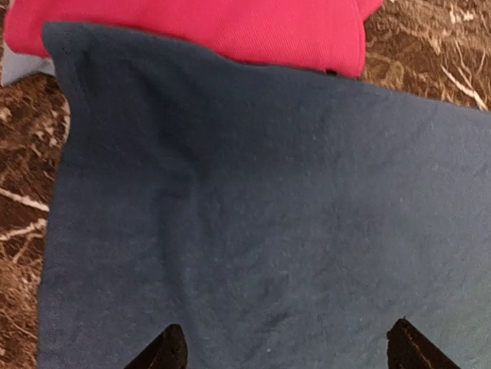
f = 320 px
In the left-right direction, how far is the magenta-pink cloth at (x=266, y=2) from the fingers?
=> 1.2 cm to the left
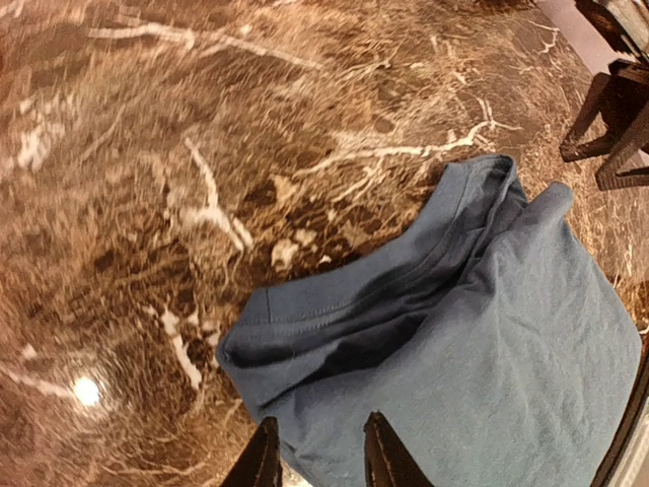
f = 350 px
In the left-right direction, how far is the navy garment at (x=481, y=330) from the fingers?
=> 7.3 cm to the right
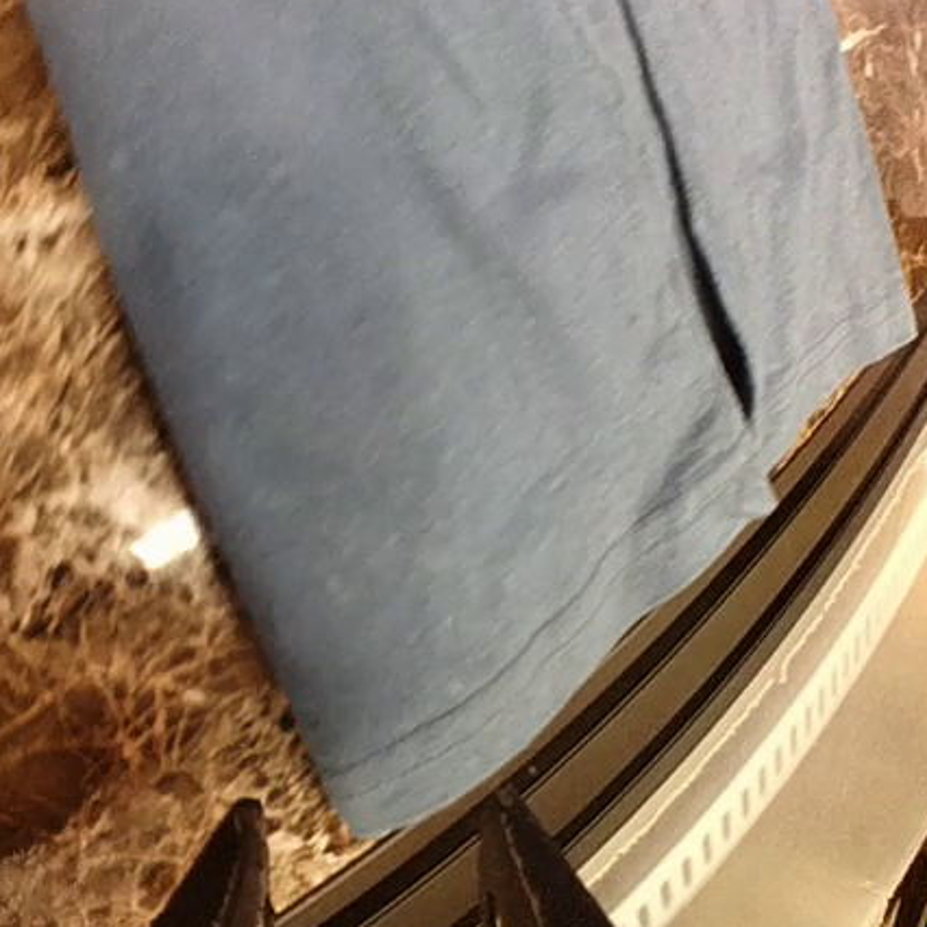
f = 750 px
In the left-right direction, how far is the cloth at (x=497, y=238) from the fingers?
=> 2.1 cm to the right
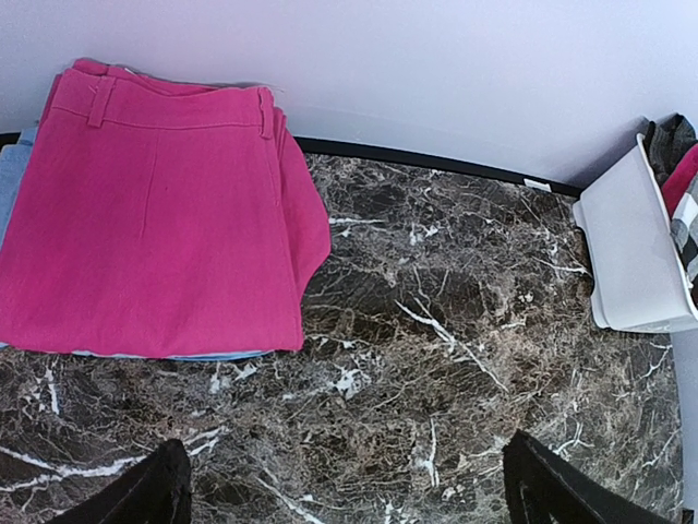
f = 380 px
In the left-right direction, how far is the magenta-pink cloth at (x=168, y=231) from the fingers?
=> 13.0 cm to the left
